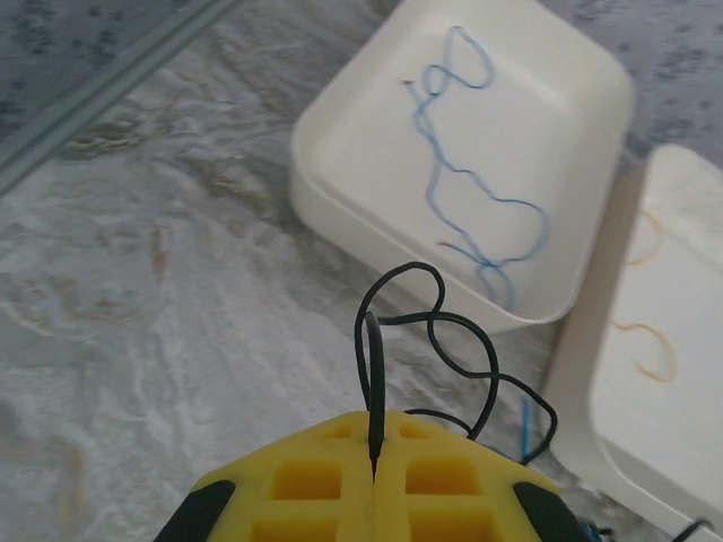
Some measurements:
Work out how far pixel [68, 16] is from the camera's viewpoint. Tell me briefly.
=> Close to 37.0 centimetres.
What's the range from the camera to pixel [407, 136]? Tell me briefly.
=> 45.3 centimetres.
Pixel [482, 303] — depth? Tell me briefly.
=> Maybe 32.7 centimetres.
